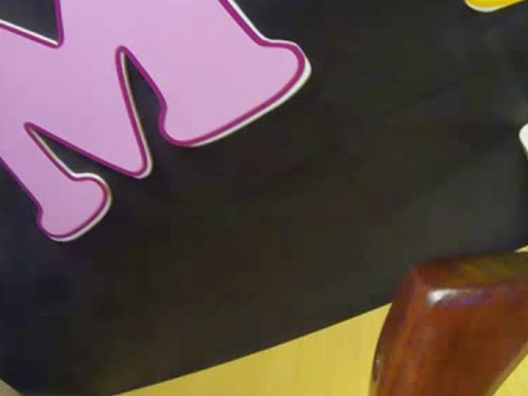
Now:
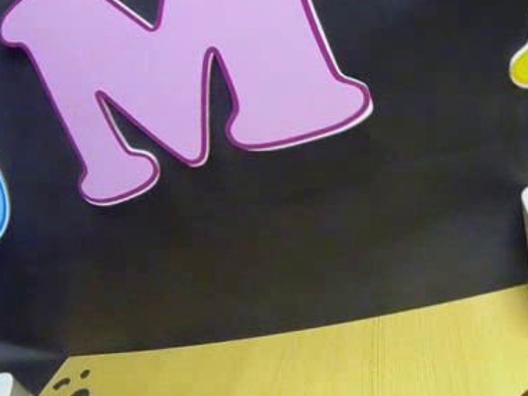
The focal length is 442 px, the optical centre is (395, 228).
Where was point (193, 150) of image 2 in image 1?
[134, 160]
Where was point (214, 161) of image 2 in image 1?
[159, 167]
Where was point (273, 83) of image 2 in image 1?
[194, 68]
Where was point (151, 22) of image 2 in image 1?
[55, 39]
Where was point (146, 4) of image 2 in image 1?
[46, 23]
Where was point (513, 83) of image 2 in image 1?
[471, 9]
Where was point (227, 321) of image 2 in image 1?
[239, 335]
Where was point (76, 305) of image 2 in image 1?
[86, 346]
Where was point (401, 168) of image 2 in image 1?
[368, 130]
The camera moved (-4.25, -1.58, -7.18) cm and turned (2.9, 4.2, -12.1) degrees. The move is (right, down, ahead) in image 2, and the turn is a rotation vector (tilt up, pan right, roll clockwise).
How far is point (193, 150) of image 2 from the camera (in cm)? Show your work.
Same point in image 1: (134, 160)
Lens distortion: too large to triangulate
Estimated depth ≈ 43.2 cm
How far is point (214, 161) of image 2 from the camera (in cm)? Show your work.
Same point in image 1: (159, 167)
Lens distortion: too large to triangulate
Estimated depth ≈ 44.8 cm
